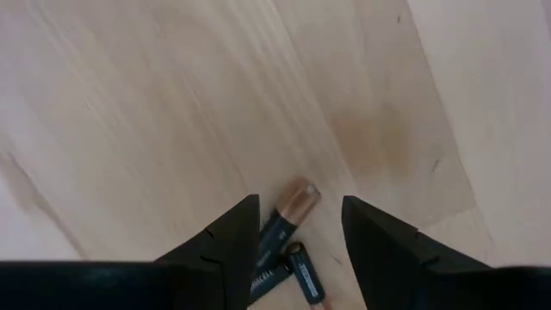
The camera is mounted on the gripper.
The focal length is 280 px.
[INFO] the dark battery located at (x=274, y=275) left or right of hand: left
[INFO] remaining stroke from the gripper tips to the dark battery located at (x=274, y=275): 0.01 m
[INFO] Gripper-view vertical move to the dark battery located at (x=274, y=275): down
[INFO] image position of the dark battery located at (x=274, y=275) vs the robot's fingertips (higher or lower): lower
